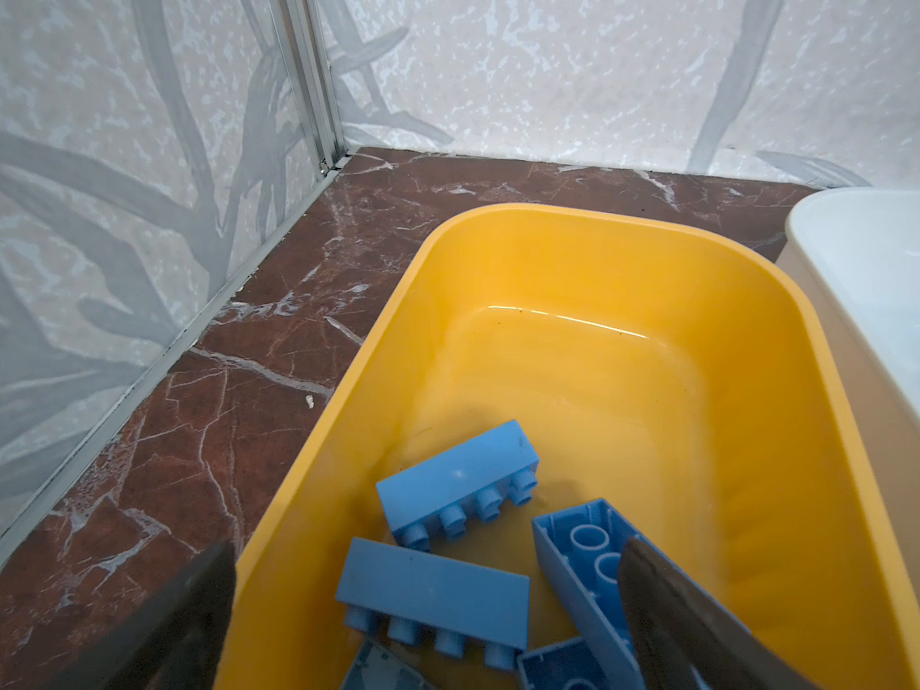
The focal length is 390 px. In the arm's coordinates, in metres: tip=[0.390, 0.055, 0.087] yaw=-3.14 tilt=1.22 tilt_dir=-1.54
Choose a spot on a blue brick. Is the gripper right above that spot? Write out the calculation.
Blue brick: at (452, 597)
Going straight down, the gripper lands at: (432, 609)
Gap right in the picture ≈ 0.007 m
Gap up in the picture ≈ 0.003 m
Picture right, in the arm's axes = (cos(yaw), sin(yaw)) = (cos(-3.14), sin(-3.14)) = (-1.000, -0.002)
Picture up, in the arm's axes = (-sin(yaw), cos(yaw)) = (0.002, -1.000)
Move = gap right * picture right + gap up * picture up = 0.007 * (-1.000, -0.002) + 0.003 * (0.002, -1.000) = (-0.007, -0.003) m
New position = tip + move = (0.390, 0.055) + (-0.007, -0.003) = (0.383, 0.052) m
Distance to move = sqrt((-0.007)^2 + (-0.003)^2) = 0.008 m
Lined up (within 0.02 m)? 0.008 < 0.02, so yes
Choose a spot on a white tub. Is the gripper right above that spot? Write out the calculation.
White tub: at (882, 252)
Going straight down, the gripper lands at: (432, 609)
Gap right in the picture ≈ 0.253 m
Gap up in the picture ≈ 0.151 m
Picture right, in the arm's axes = (cos(yaw), sin(yaw)) = (cos(-3.14), sin(-3.14)) = (-1.000, -0.002)
Picture up, in the arm's axes = (-sin(yaw), cos(yaw)) = (0.002, -1.000)
Move = gap right * picture right + gap up * picture up = 0.253 * (-1.000, -0.002) + 0.151 * (0.002, -1.000) = (-0.253, -0.152) m
New position = tip + move = (0.390, 0.055) + (-0.253, -0.152) = (0.137, -0.097) m
Distance to move = sqrt((-0.253)^2 + (-0.152)^2) = 0.295 m
Lined up (within 0.02 m)? 0.295 >= 0.02, so no
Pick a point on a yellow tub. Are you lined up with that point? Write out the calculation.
Yellow tub: at (621, 332)
Going straight down, the gripper lands at: (432, 609)
Gap right in the picture ≈ 0.113 m
Gap up in the picture ≈ 0.133 m
Picture right, in the arm's axes = (cos(yaw), sin(yaw)) = (cos(-3.14), sin(-3.14)) = (-1.000, -0.002)
Picture up, in the arm's axes = (-sin(yaw), cos(yaw)) = (0.002, -1.000)
Move = gap right * picture right + gap up * picture up = 0.113 * (-1.000, -0.002) + 0.133 * (0.002, -1.000) = (-0.113, -0.133) m
New position = tip + move = (0.390, 0.055) + (-0.113, -0.133) = (0.277, -0.078) m
Distance to move = sqrt((-0.113)^2 + (-0.133)^2) = 0.175 m
Lined up (within 0.02 m)? 0.175 >= 0.02, so no
